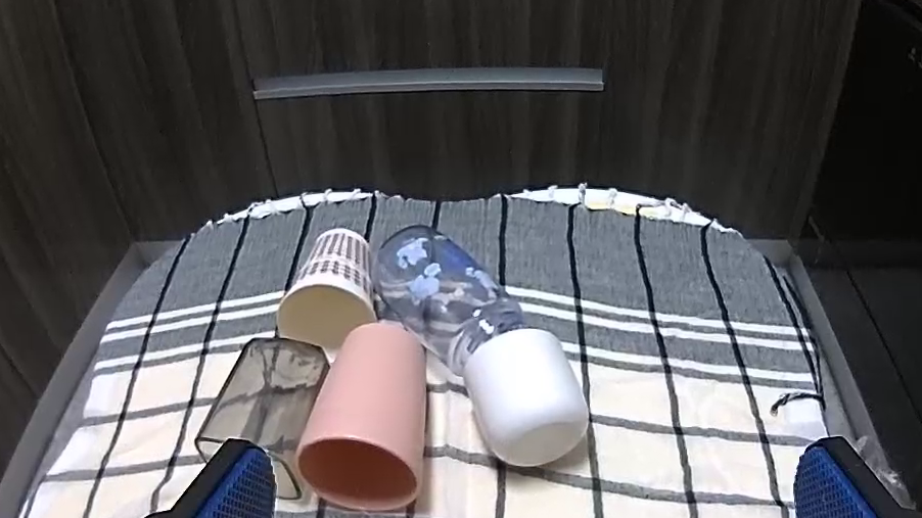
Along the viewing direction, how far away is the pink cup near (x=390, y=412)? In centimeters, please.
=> 35 centimeters.
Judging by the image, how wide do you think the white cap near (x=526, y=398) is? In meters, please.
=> About 0.07 meters across.
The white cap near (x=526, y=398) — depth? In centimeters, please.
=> Close to 36 centimeters.
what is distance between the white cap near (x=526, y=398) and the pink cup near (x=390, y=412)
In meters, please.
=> About 0.08 meters apart.
